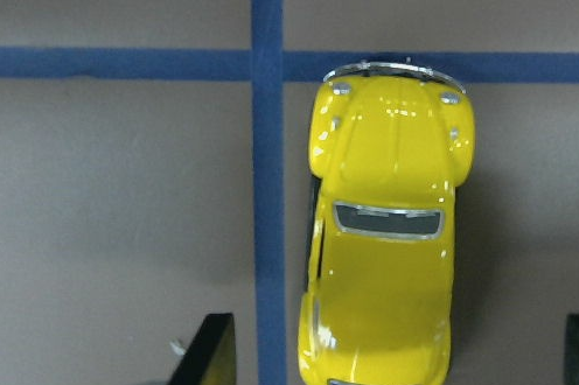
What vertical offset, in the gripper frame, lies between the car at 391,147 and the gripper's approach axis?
Up 5.4 centimetres
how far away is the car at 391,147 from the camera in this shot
14.8 centimetres
